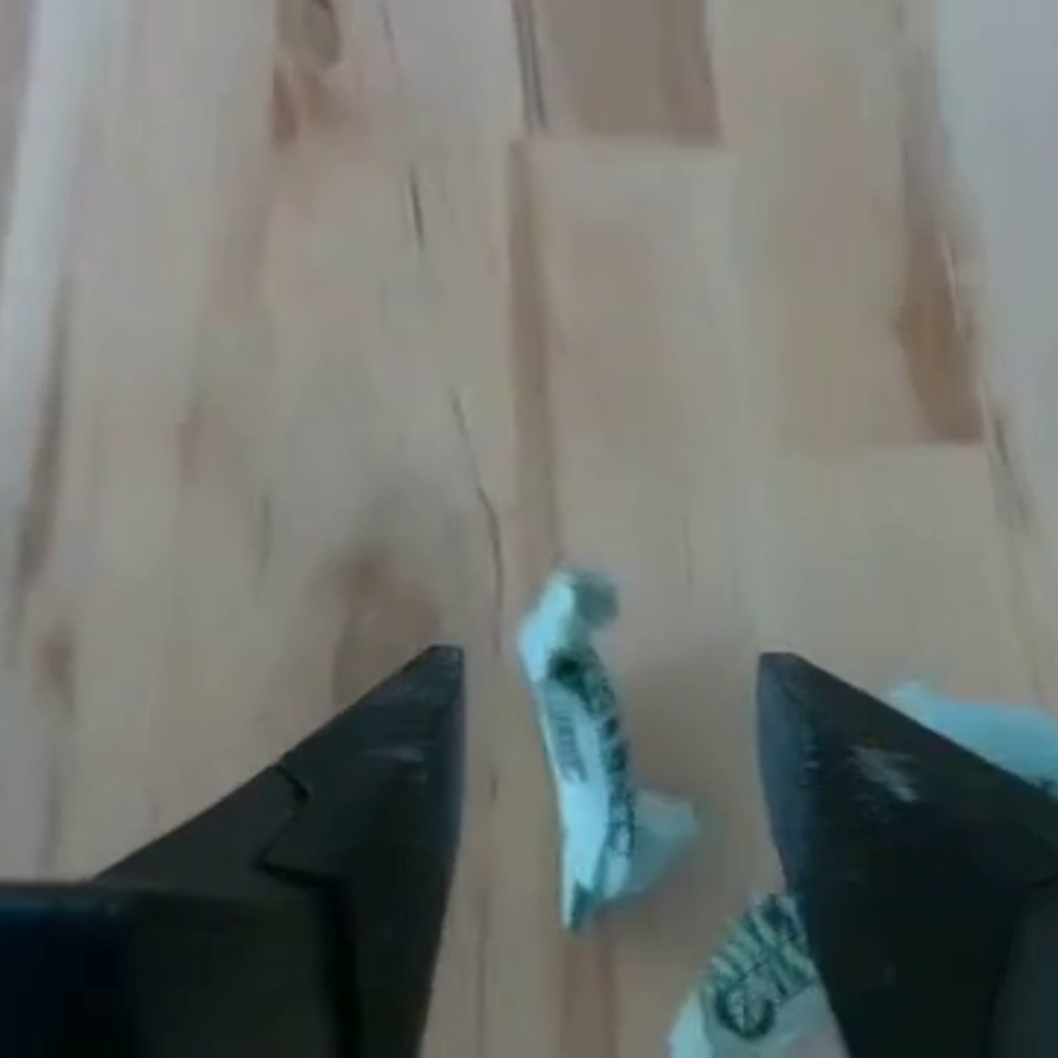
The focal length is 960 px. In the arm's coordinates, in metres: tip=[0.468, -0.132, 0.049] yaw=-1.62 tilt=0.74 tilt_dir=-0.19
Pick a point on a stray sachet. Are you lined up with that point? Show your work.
Stray sachet: at (627, 824)
Going straight down, the gripper lands at: (589, 741)
Error right in the picture ≈ 0.007 m
Error up in the picture ≈ -0.011 m
Picture right, in the arm's axes = (cos(yaw), sin(yaw)) = (cos(-1.62), sin(-1.62)) = (-0.049, -0.999)
Picture up, in the arm's axes = (-sin(yaw), cos(yaw)) = (0.999, -0.049)
Move = error right × picture right + error up × picture up = 0.007 × (-0.049, -0.999) + (-0.011) × (0.999, -0.049) = (-0.011, -0.006) m
New position = tip + move = (0.468, -0.132) + (-0.011, -0.006) = (0.457, -0.138) m
Distance to move = √((-0.011)² + (-0.006)²) = 0.013 m
Lined up (within 0.02 m)? 0.013 < 0.02, so yes
